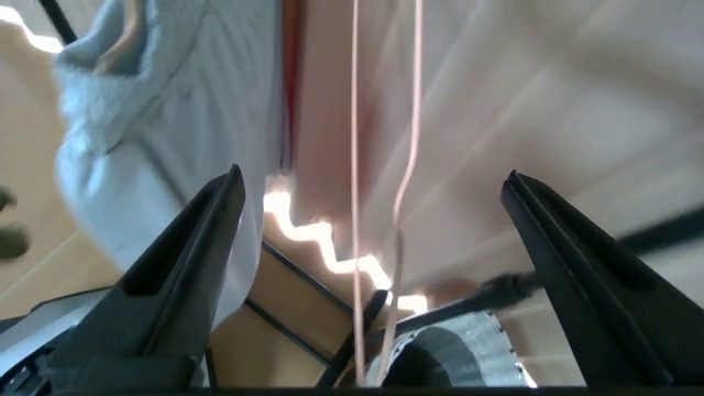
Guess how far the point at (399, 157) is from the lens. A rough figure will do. 0.67m
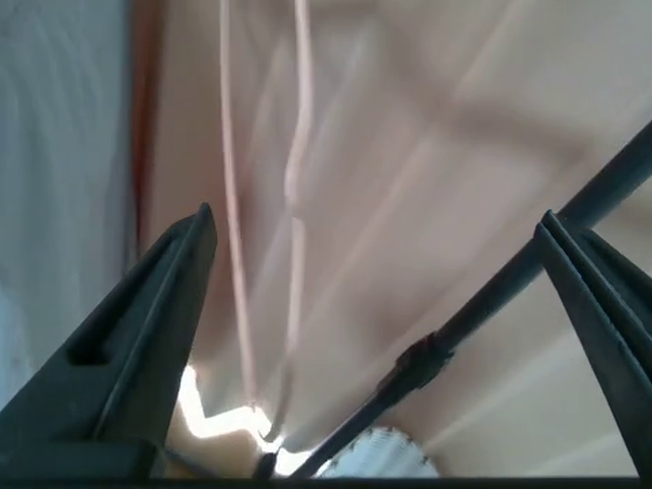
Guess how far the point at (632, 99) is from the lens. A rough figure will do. 0.38m
